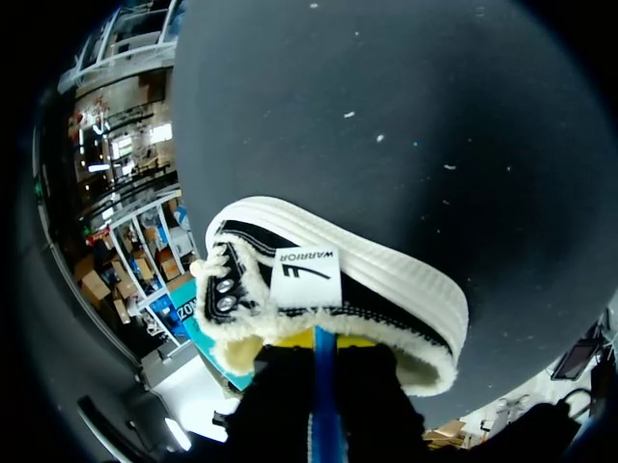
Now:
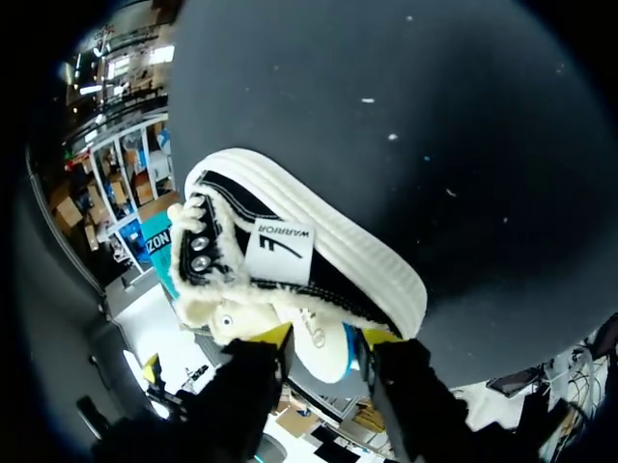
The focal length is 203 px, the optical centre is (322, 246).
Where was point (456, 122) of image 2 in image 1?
[433, 103]
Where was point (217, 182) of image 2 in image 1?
[237, 229]
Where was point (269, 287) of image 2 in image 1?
[300, 314]
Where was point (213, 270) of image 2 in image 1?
[239, 307]
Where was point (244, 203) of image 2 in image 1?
[266, 241]
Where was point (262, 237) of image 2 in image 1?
[285, 266]
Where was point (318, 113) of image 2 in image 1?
[315, 143]
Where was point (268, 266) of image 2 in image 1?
[296, 294]
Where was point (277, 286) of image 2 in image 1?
[308, 311]
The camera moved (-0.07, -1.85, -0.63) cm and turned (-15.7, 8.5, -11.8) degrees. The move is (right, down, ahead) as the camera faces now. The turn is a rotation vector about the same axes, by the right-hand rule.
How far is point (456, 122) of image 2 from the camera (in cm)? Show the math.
Match in image 1: (433, 103)
Lens distortion: too large to triangulate
Depth ≈ 6.3 cm
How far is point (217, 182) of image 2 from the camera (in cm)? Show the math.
Match in image 1: (237, 229)
Lens distortion: too large to triangulate
Depth ≈ 14.0 cm
